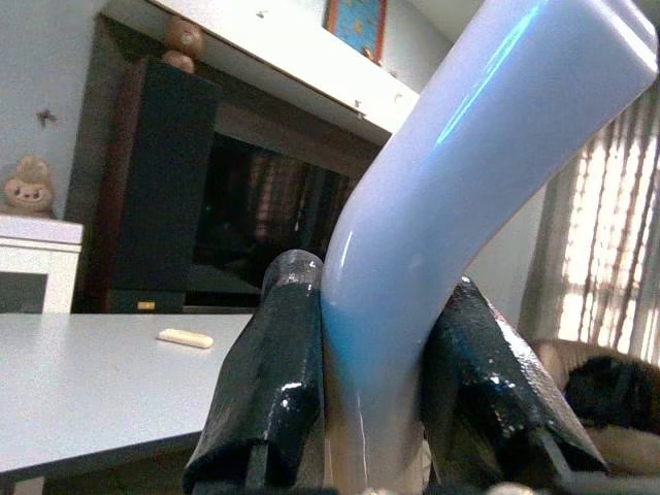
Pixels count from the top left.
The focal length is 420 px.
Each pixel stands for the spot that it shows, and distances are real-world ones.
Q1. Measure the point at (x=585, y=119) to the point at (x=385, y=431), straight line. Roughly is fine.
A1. 6 centimeters.

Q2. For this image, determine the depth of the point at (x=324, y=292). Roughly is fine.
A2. 7 centimeters.

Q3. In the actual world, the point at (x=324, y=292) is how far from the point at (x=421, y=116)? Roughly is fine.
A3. 3 centimeters.

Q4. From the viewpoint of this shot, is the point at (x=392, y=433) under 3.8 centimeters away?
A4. No.

